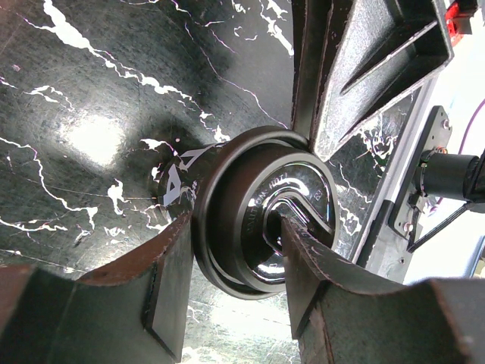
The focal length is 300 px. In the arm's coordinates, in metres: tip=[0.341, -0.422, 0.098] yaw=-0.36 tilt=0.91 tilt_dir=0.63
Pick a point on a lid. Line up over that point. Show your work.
Lid: at (258, 213)
Where the gripper would land: (239, 223)
Offset right in the picture ≈ -0.003 m
Offset up in the picture ≈ 0.008 m
Picture right, in the arm's axes = (cos(yaw), sin(yaw)) = (cos(-0.36), sin(-0.36)) = (0.936, -0.352)
Picture up, in the arm's axes = (-sin(yaw), cos(yaw)) = (0.352, 0.936)
Move = offset right × picture right + offset up × picture up = -0.003 × (0.936, -0.352) + 0.008 × (0.352, 0.936) = (0.000, 0.009) m
Goal = tip + move = (0.341, -0.422) + (0.000, 0.009) = (0.341, -0.413) m
Length of the move = √(0.000² + 0.009²) = 0.009 m
Lined up already (within 0.02 m)? 0.009 < 0.02, so yes
